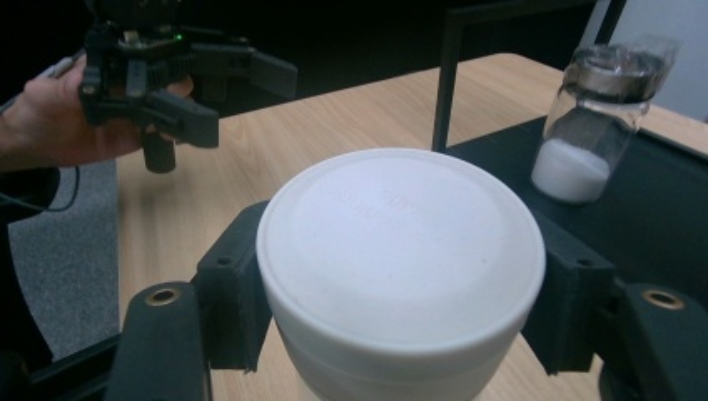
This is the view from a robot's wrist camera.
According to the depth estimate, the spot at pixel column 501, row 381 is twenty-one centimetres from the camera.
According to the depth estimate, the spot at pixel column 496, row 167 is thirty-seven centimetres from the camera.
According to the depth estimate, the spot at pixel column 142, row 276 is twenty-eight centimetres from the camera.
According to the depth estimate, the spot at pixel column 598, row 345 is seven centimetres from the camera.
